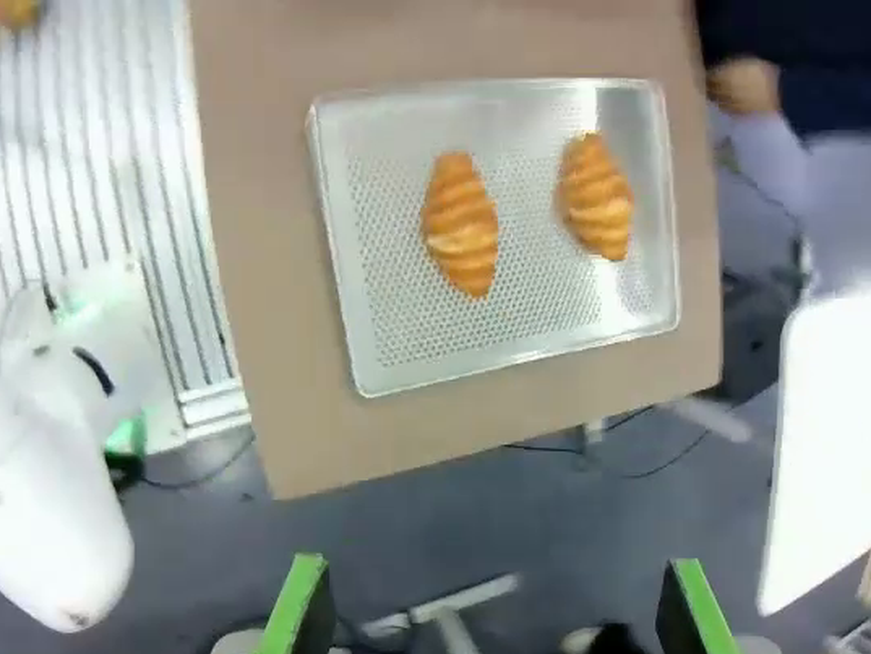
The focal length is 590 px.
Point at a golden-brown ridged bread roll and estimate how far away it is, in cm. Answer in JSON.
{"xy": [459, 219], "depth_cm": 54.5}
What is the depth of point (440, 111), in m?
0.549
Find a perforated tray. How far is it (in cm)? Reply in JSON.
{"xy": [560, 299], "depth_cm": 65.8}
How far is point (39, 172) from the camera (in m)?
0.507
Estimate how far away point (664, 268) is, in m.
0.700
